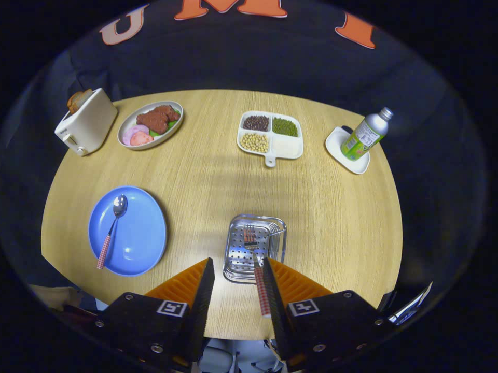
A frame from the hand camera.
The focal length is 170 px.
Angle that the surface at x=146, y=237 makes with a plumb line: 84°
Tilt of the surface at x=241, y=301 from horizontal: 0°
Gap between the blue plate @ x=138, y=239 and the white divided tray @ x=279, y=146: 22.1 centimetres
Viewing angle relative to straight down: 24°
